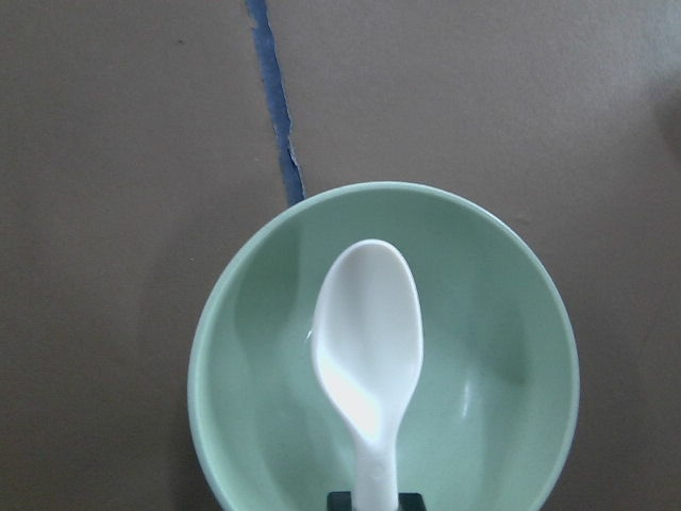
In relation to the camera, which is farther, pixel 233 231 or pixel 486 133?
pixel 486 133

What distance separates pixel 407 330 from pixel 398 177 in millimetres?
98

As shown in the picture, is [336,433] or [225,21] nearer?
[336,433]

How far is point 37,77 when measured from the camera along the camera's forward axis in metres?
0.216

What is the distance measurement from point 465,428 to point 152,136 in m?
0.187

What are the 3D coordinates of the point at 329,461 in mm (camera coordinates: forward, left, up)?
(207, 5, -85)

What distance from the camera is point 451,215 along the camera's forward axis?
0.628 feet

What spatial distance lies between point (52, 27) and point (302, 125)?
0.389ft

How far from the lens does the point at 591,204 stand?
0.250 meters

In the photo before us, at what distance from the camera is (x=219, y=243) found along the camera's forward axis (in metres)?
0.219

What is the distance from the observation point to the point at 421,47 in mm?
246

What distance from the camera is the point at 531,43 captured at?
257 mm

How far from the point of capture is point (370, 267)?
6.61 inches

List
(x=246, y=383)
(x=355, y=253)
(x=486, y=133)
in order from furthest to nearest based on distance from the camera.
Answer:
(x=486, y=133), (x=246, y=383), (x=355, y=253)

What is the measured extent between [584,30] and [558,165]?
0.257 ft

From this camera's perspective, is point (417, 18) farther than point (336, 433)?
Yes

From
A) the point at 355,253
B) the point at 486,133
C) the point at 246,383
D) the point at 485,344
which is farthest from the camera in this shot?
the point at 486,133

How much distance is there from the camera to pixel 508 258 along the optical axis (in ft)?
0.644

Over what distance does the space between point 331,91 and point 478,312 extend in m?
0.123

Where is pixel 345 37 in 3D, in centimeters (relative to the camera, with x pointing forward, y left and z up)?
(24.1, -0.2, 10.7)

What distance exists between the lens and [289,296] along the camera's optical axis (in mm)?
204

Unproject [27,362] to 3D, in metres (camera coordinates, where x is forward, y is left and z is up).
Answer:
(0.200, 0.127, -0.042)
